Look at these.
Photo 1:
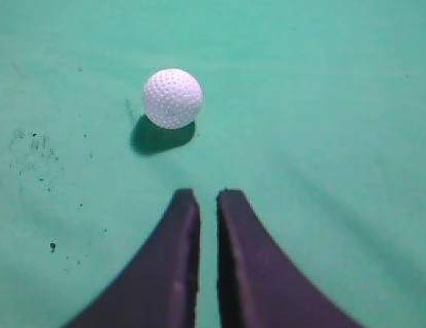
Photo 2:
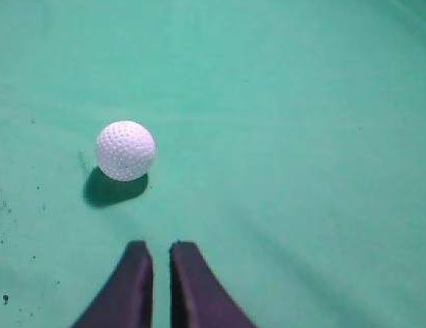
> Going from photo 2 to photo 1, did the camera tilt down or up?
down
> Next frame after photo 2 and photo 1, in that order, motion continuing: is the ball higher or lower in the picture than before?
higher
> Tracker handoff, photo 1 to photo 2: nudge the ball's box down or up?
down
